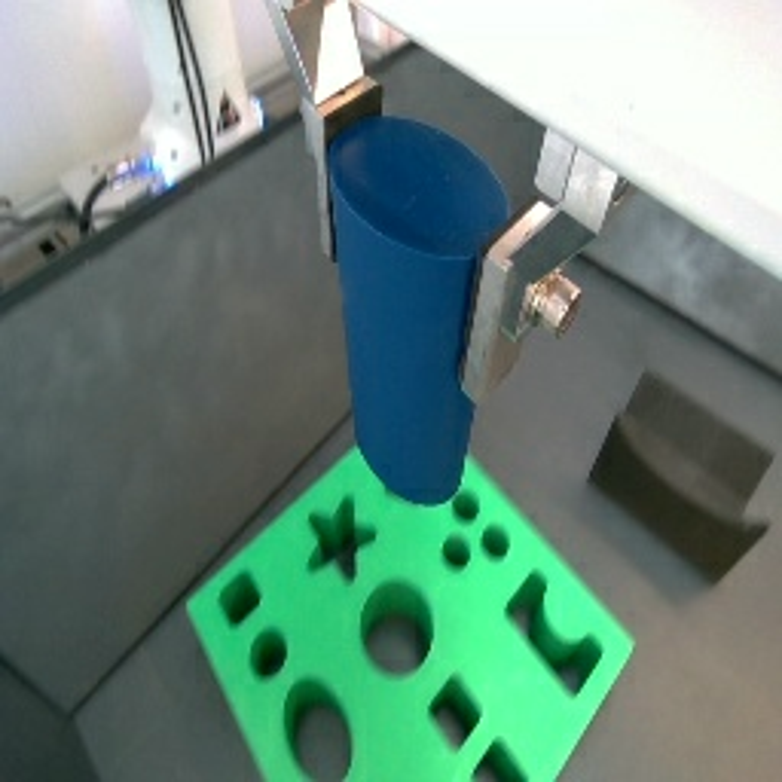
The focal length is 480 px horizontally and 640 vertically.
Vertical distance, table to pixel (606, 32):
0.36m
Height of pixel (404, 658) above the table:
0.00m
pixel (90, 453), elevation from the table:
0.09m
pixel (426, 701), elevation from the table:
0.05m
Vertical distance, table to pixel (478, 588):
0.05m
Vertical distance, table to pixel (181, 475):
0.05m
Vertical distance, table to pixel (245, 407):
0.05m
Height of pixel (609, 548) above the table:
0.00m
